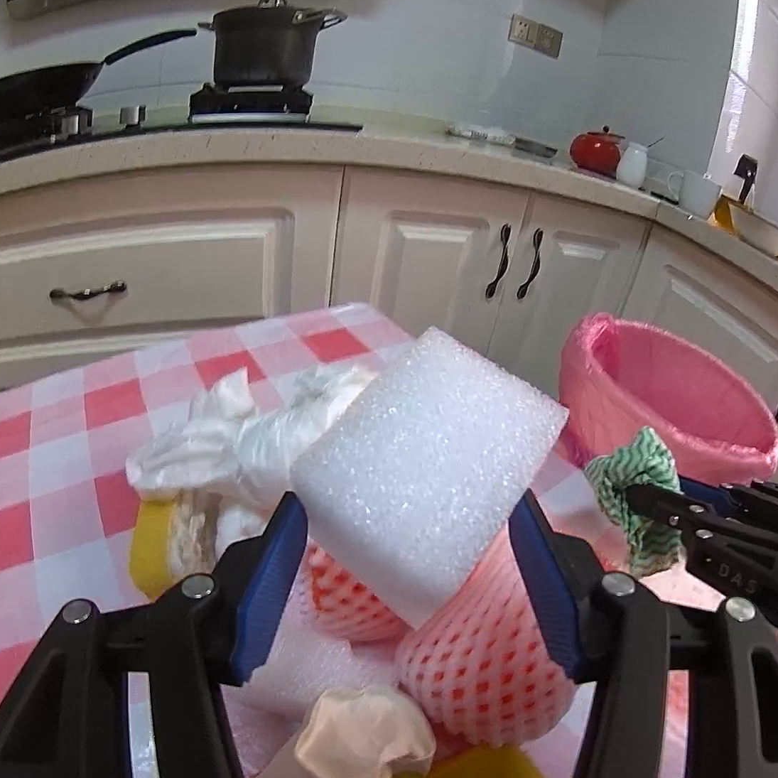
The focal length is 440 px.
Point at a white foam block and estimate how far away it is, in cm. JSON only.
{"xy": [420, 472], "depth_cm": 10.4}
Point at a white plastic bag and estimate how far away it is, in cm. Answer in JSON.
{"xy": [234, 452], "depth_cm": 19.7}
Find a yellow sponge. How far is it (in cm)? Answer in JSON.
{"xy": [152, 577], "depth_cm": 16.7}
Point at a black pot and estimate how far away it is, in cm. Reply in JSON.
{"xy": [266, 42], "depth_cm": 53.0}
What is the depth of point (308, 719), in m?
0.112
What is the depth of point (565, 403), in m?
0.404
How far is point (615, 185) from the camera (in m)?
0.644
